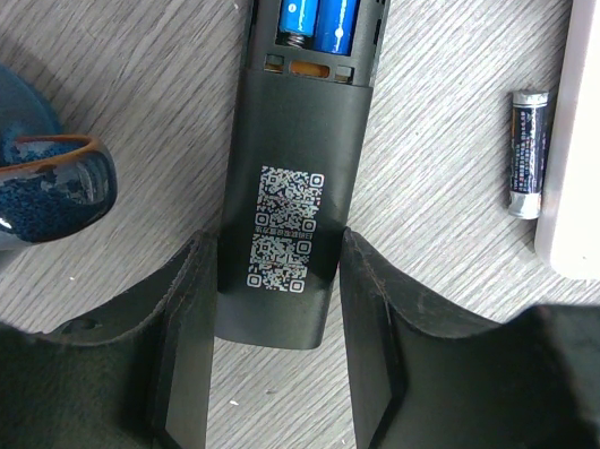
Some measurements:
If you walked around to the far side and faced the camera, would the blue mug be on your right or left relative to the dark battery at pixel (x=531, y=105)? right
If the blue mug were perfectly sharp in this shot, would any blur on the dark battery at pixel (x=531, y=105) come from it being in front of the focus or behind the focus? behind the focus
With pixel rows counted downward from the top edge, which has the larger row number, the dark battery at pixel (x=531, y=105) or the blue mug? the blue mug
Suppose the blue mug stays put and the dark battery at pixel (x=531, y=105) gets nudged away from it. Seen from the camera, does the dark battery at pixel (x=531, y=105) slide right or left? right
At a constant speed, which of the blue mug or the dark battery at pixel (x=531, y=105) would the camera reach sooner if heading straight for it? the blue mug
